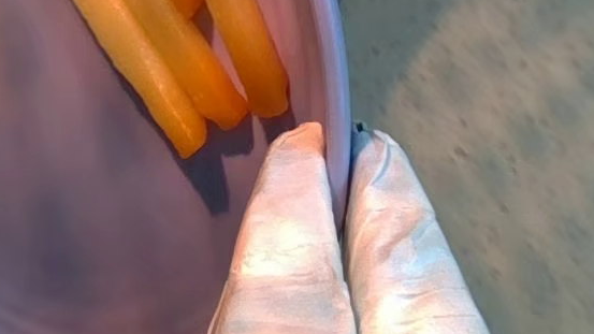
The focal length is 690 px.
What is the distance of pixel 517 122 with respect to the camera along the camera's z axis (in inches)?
8.83

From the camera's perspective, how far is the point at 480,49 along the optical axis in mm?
221

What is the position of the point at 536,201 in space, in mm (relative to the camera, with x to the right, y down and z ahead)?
(78, 11, 228)

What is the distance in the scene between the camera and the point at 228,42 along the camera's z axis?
0.471 feet

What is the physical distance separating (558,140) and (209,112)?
0.121 meters

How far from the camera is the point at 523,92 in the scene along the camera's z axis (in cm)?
22.0

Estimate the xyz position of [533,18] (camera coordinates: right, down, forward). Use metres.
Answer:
(0.071, -0.044, 0.212)

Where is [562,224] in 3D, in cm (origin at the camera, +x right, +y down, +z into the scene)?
(8.5, 1.9, 22.6)

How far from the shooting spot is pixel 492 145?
23.0 cm

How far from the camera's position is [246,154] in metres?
0.153

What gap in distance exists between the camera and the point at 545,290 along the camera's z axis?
23.7 centimetres

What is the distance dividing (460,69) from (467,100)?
0.011 metres

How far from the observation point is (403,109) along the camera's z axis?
240mm

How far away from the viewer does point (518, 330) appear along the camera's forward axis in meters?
0.246
